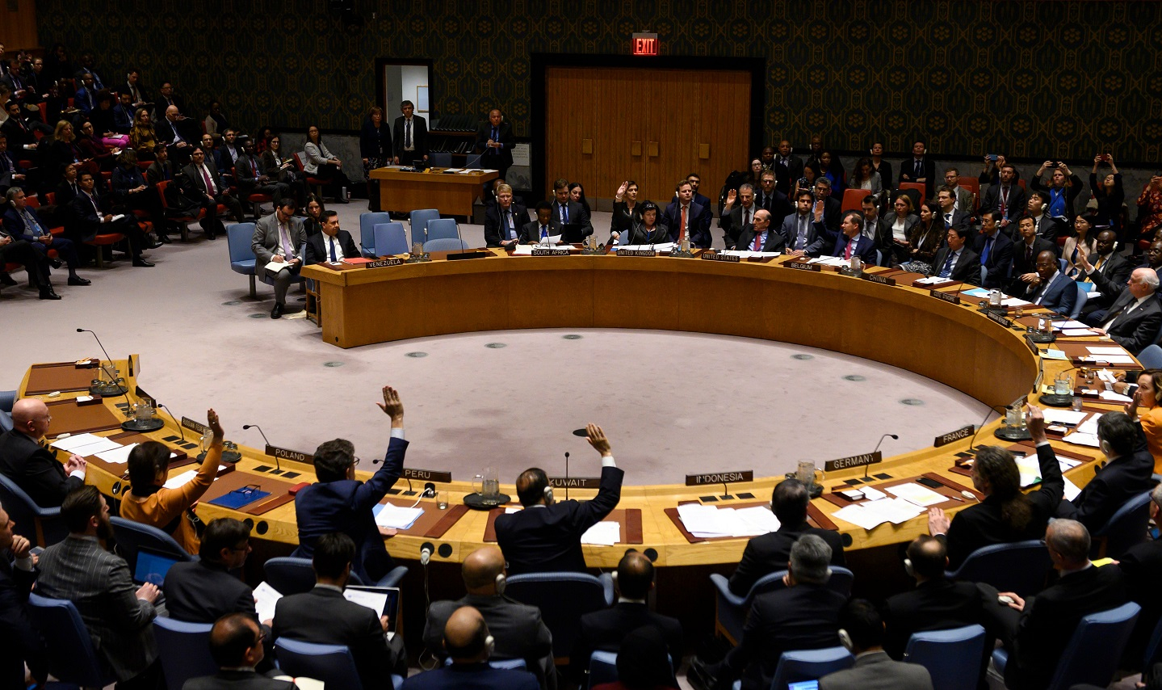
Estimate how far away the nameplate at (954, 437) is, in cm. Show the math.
Endpoints: (933, 442), (975, 428)
Actual size ≈ 25.0 cm
Size in the image = √((975 − 933)² + (442 − 428)²) = 44 px
Focal length ≈ 1130 px
Depth = focal length × actual size / size in the image = 1130 × 25.0 / 44 = 642.0 cm
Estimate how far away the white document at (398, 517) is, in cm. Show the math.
Endpoints: (373, 507), (422, 514)
Actual size ≈ 23.3 cm
Size in the image = √((422 − 373)² + (514 − 507)²) = 49 px
Depth = focal length × actual size / size in the image = 1130 × 23.3 / 49 = 537.3 cm
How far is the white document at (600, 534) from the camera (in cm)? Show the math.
Endpoints: (580, 538), (620, 540)
Actual size ≈ 18.2 cm
Size in the image = √((620 − 580)² + (540 − 538)²) = 40 px
Depth = focal length × actual size / size in the image = 1130 × 18.2 / 40 = 514.1 cm
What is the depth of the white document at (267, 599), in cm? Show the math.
Endpoints: (262, 582), (262, 623)
Actual size ≈ 16.7 cm
Size in the image = 623 − 582 = 41 px
Depth = focal length × actual size / size in the image = 1130 × 16.7 / 41 = 460.3 cm
